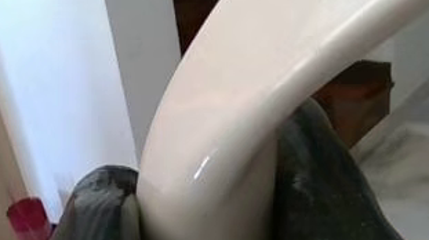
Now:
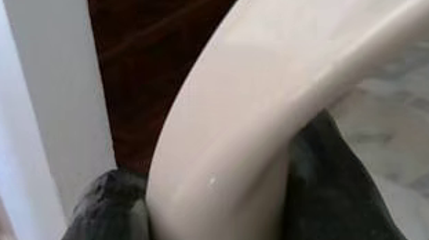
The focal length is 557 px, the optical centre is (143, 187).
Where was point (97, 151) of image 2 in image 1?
hidden
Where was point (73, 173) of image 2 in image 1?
hidden
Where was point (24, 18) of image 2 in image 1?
[128, 69]
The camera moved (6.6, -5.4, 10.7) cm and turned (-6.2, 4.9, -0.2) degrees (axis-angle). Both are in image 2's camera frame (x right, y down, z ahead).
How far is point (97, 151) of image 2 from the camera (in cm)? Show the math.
Same point in image 1: hidden, so can't triangulate
Depth by eye ≈ 94.9 cm
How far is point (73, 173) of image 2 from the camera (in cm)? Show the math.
Same point in image 1: hidden, so can't triangulate
Depth by eye ≈ 92.5 cm
